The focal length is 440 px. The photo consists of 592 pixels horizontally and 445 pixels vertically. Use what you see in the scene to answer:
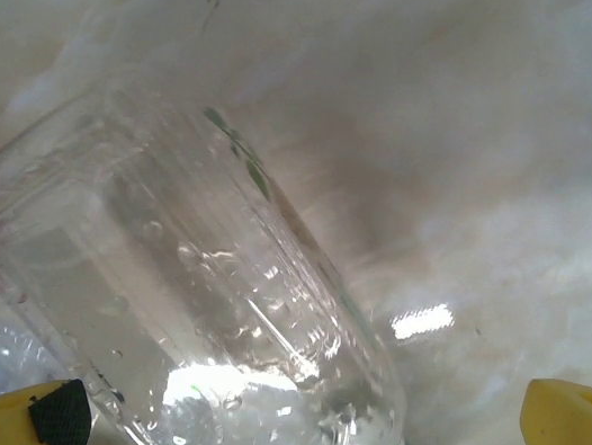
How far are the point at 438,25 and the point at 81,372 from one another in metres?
0.16

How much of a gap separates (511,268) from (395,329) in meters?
0.04

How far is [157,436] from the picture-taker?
0.509ft

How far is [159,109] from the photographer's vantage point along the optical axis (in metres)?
0.13

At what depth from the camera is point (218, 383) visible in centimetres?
15.1

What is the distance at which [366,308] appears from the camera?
0.15 meters

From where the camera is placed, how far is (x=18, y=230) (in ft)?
0.45

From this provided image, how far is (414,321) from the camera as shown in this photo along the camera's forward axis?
14.7 cm

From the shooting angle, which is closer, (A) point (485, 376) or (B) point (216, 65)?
(B) point (216, 65)

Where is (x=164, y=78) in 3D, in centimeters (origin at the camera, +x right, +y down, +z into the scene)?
(-3.9, -4.2, 13.2)

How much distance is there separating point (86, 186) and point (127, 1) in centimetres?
5.5

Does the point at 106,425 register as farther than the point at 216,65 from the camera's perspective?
Yes

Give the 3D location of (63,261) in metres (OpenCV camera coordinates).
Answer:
(-0.073, 0.012, 0.139)

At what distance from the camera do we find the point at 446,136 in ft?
0.44

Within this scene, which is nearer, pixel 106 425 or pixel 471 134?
pixel 471 134

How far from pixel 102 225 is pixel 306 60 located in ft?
0.26

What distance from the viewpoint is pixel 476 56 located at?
12.9cm

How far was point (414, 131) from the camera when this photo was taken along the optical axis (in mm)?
134

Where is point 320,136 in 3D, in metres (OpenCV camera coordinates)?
(0.007, -0.026, 0.135)

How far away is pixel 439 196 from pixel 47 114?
122 millimetres
